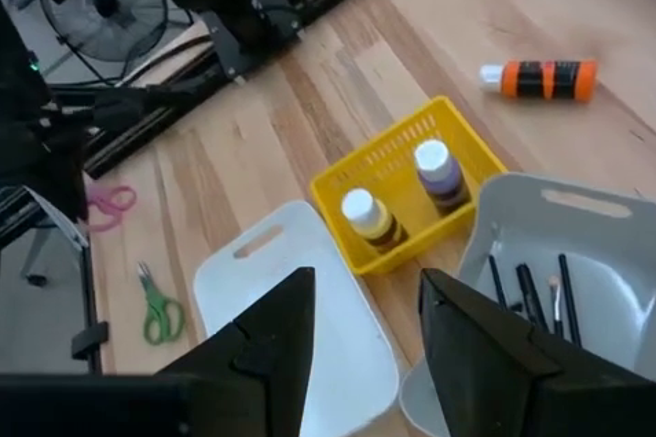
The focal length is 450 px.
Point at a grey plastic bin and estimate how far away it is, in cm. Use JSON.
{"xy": [630, 241], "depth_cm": 33.0}
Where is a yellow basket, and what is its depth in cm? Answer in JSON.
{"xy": [376, 168], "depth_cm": 45.3}
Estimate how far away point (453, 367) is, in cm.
8.3
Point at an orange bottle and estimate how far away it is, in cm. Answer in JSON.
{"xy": [520, 79], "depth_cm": 42.0}
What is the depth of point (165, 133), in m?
0.67
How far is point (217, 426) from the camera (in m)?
0.04
